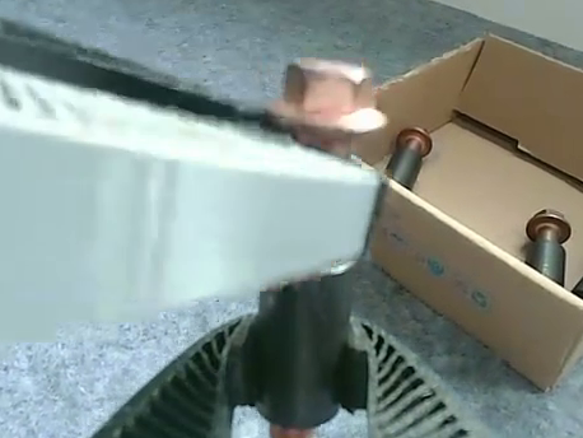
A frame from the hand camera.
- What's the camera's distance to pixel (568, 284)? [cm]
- about 25.7 cm
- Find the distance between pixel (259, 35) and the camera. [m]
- about 0.465 m
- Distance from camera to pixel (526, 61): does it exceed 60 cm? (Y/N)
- N
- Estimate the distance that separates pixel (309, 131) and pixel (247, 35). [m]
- about 0.397 m
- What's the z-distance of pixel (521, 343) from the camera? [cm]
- about 21.7 cm
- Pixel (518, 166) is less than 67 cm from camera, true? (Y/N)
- Y
